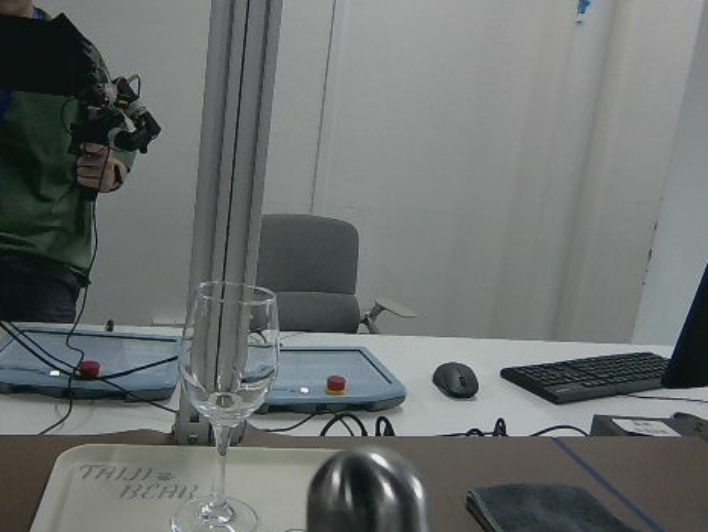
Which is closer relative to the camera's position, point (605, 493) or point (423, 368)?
point (605, 493)

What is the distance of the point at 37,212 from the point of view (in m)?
1.52

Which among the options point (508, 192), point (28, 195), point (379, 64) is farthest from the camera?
point (508, 192)

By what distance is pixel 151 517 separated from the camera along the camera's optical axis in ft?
1.86

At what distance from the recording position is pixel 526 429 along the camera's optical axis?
1122 millimetres

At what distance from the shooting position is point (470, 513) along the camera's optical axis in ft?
2.13

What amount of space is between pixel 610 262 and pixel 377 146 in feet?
3.09

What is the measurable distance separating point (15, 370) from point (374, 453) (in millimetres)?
1026

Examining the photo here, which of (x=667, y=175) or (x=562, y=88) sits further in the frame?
(x=562, y=88)

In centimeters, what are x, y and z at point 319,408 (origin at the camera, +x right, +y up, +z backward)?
(-5.2, -21.5, -106.2)

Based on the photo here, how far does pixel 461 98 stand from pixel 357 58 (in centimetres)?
43.8

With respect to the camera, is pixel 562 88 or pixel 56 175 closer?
pixel 56 175

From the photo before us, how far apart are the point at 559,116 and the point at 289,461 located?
2306 millimetres

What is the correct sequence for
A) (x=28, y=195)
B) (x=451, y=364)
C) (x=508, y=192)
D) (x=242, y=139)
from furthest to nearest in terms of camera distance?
(x=508, y=192), (x=28, y=195), (x=451, y=364), (x=242, y=139)

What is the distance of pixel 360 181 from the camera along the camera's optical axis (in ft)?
9.02

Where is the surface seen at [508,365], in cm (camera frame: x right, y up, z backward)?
(30.8, -20.0, -143.2)

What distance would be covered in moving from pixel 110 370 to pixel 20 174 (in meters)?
0.67

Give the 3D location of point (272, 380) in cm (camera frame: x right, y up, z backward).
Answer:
(-6.2, -8.7, -53.5)

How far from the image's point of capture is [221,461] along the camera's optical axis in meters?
0.56

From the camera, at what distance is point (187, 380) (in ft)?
1.73

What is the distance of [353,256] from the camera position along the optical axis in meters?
2.37

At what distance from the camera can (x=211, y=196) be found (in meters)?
0.65

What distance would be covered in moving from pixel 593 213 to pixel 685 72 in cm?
55.9
